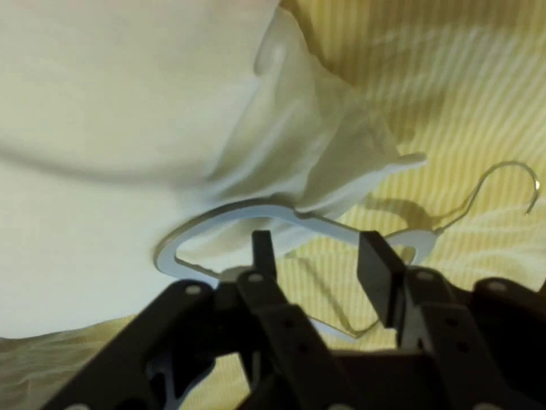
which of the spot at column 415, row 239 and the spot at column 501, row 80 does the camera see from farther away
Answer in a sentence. In this photo, of the spot at column 415, row 239 and the spot at column 501, row 80, the more distant one is the spot at column 415, row 239.
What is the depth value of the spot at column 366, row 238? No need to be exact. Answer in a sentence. By my estimate, the spot at column 366, row 238 is 16 centimeters from the camera.
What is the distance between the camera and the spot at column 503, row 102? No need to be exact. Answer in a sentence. Looking through the camera, the spot at column 503, row 102 is about 31 centimeters away.
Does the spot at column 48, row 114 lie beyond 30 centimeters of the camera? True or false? False.
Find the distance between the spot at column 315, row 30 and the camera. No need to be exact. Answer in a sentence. Along the camera's viewing axis, the spot at column 315, row 30 is 27 centimeters out.
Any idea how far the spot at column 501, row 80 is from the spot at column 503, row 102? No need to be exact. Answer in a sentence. The vector from the spot at column 501, row 80 to the spot at column 503, row 102 has a length of 2 centimeters.
